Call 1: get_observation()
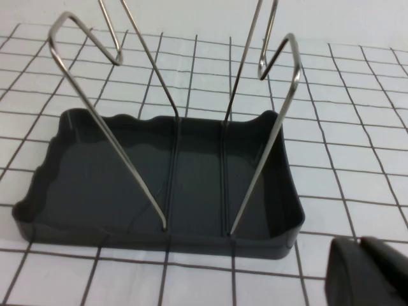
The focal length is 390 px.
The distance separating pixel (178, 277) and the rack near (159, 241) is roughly three centimetres.
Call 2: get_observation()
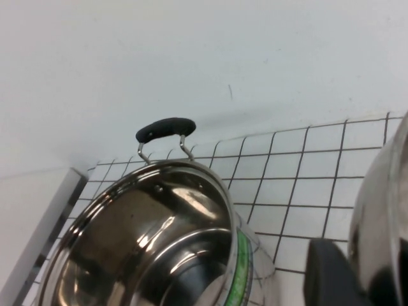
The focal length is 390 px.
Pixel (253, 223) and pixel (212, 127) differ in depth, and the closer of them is pixel (253, 223).
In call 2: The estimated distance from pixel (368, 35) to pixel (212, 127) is twenty-five centimetres.
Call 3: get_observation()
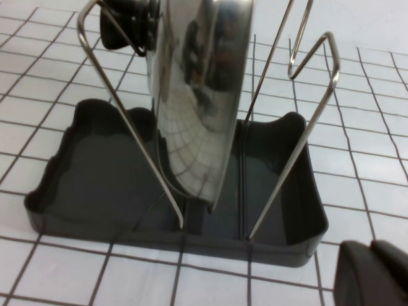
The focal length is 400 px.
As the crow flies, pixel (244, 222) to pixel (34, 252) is fifteen centimetres.
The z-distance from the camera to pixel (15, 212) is twenty-nine centimetres.
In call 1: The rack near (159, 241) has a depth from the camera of twenty-seven centimetres.
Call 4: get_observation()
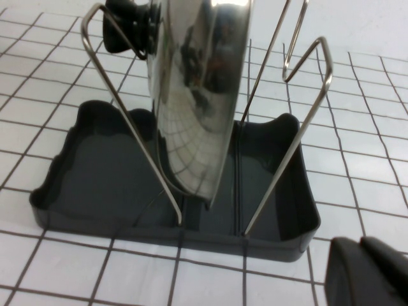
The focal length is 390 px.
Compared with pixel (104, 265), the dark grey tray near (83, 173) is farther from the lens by six centimetres.
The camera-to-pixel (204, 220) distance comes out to thirty-one centimetres.
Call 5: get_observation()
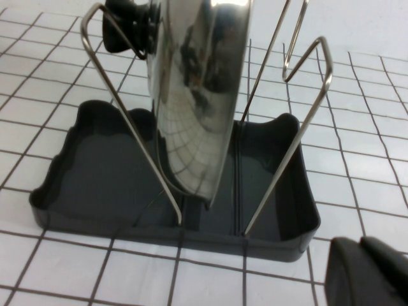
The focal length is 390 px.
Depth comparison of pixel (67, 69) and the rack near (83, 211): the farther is pixel (67, 69).
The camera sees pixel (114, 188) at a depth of thirty-two centimetres.
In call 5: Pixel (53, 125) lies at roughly thirty-seven centimetres from the camera.
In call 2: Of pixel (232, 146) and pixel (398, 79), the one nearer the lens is pixel (398, 79).
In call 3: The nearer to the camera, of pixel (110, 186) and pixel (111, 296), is pixel (111, 296).
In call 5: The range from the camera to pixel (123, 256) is twenty-seven centimetres.
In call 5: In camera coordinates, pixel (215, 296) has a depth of twenty-six centimetres.
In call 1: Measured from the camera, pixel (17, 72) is forty-four centimetres away.
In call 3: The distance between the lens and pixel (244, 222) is thirty-one centimetres.
